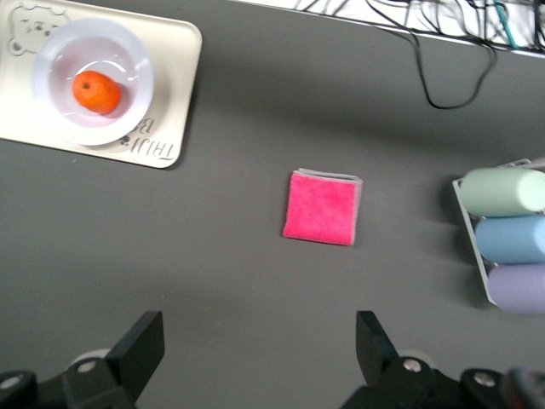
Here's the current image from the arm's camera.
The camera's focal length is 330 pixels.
camera range to the tray seen at [175, 68]:
592 mm
the rack seen at [471, 238] depth value:
552 mm
the cloth seen at [321, 207] camera depth:
566 mm
distance camera to the orange seen at [95, 92]:
544 mm
depth to point [260, 130]:
587 mm
point [318, 210] depth estimate:
565 mm
point [97, 247] distance from viewpoint:
600 mm
